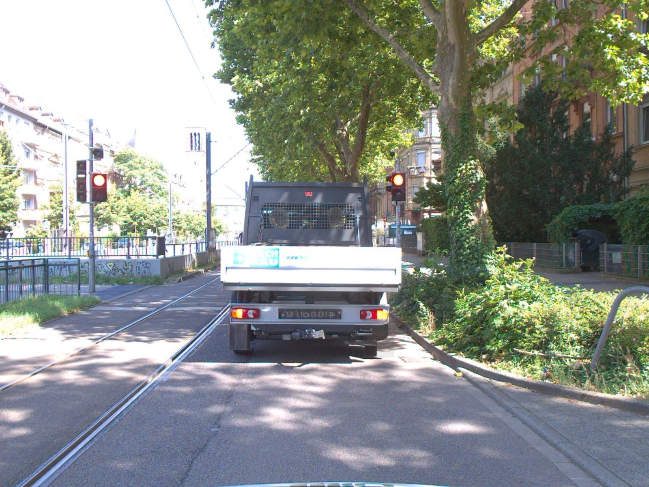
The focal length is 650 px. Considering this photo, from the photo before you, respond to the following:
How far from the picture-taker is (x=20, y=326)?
1063cm

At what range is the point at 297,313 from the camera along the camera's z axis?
7.91m

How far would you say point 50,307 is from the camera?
12.6 meters

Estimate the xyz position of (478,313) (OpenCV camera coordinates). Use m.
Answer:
(1.93, 0.83, 8.27)

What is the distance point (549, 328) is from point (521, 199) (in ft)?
68.0

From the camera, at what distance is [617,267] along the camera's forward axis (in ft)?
62.8

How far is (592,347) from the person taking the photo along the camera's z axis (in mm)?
7102

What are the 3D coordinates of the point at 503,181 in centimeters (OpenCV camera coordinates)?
(749, -248, 2764)

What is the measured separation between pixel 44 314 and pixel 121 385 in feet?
19.4

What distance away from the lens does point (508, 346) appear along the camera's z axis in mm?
7633

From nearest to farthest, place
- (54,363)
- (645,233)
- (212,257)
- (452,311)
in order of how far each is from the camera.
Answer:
1. (54,363)
2. (452,311)
3. (645,233)
4. (212,257)

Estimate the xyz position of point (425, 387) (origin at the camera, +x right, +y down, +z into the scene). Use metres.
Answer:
(1.04, 1.42, 6.80)

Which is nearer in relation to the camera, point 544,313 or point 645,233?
point 544,313

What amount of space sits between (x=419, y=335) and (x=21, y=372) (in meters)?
5.56

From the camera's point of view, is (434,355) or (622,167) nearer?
(434,355)

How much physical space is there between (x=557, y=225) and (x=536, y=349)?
713 inches

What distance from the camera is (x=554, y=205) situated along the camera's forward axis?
1050 inches

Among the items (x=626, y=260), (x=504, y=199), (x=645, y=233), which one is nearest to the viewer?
(x=645, y=233)

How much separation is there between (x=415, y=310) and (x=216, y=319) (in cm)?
367

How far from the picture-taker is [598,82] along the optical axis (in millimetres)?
13465

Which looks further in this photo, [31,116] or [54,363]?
[31,116]

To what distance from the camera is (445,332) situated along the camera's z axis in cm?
911

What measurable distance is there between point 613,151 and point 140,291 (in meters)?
23.7
